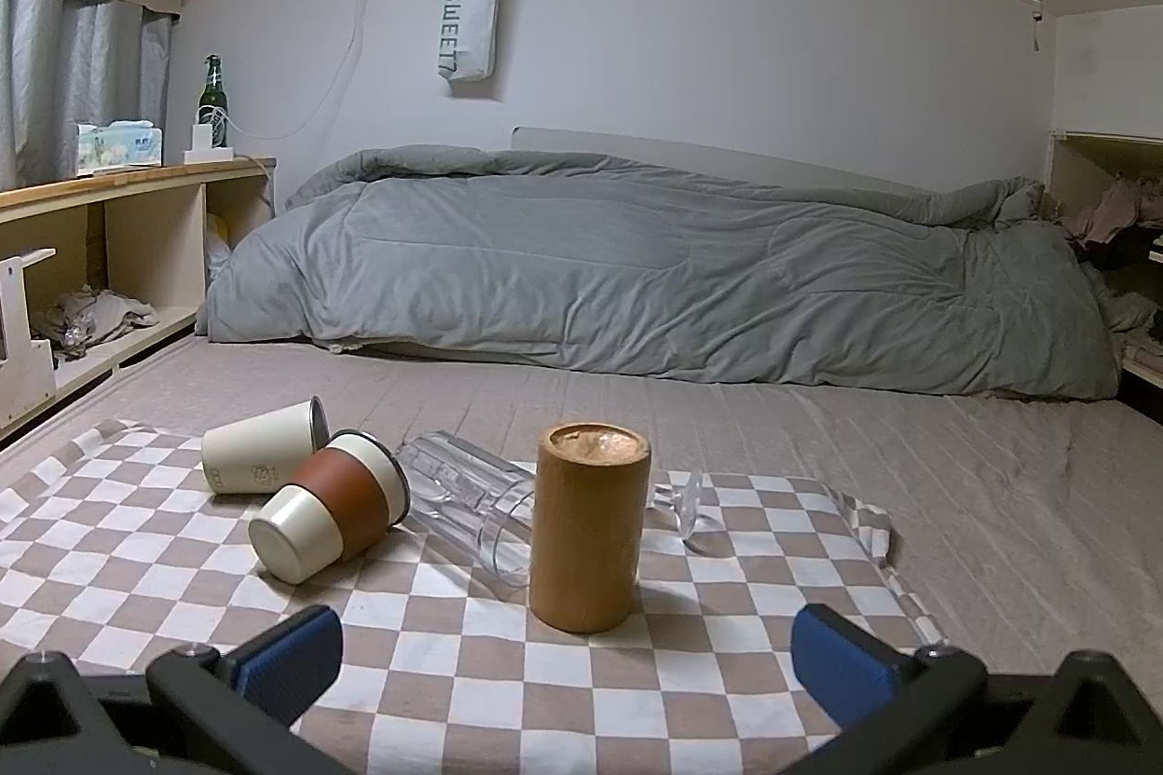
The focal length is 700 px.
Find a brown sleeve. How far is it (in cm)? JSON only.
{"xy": [329, 504], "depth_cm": 45.2}
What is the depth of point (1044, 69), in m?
1.339
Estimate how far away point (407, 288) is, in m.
1.148
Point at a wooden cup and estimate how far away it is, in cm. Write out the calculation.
Pixel: (590, 527)
Edges: (575, 633), (598, 423)
Apparent size = sqrt((598 - 575)**2 + (633 - 423)**2) = 211 px
Real size ~ 13.6 cm
Distance from the camera = focal length * real size / apparent size = 700 * 13.6 / 211 = 45.1 cm
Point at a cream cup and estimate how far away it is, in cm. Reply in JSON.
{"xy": [263, 444], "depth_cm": 52.7}
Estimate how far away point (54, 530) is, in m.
0.452
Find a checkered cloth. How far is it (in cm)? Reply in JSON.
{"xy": [464, 676], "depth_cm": 39.0}
